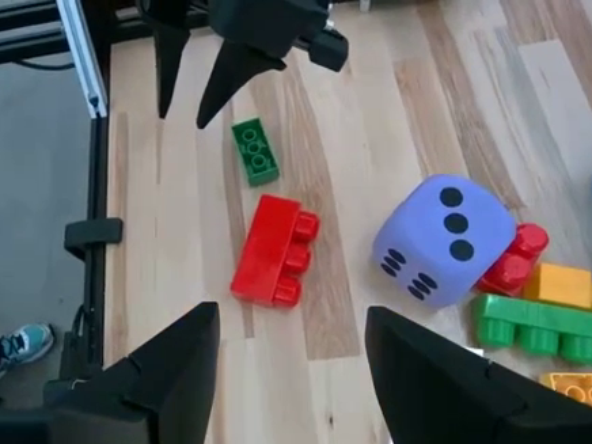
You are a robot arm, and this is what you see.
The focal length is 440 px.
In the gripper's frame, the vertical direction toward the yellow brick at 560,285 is down.
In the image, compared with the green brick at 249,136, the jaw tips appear lower.
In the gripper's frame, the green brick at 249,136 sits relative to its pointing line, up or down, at 0.003 m up.
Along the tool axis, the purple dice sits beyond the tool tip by 0.212 m.
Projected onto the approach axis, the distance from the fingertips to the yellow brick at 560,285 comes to 0.218 m.
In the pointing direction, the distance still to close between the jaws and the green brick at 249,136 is 0.361 m.
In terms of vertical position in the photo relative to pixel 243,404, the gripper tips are further up.
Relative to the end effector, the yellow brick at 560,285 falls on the right.
